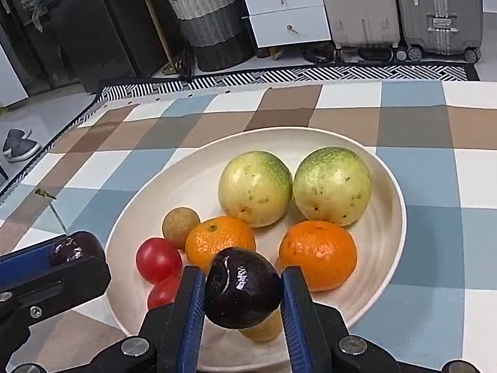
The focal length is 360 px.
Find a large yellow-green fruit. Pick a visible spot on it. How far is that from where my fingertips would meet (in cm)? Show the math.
Where the fingertips would meet: pixel (244, 288), depth ≈ 12.9 cm
Large yellow-green fruit: pixel (330, 181), depth ≈ 22.0 cm
Forward = object depth − fingertip depth = 22.0 − 12.9 = 9.1 cm
Right of the fingertips ≈ 5.4 cm
Down from the fingertips ≈ -4.1 cm
Total distance = √(forward² + right² + down²) = √(9.1² + 5.4² + (-4.1)²) = 11.3 cm
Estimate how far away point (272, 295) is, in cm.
12.3
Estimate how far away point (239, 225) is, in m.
0.23
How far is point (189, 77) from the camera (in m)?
1.98
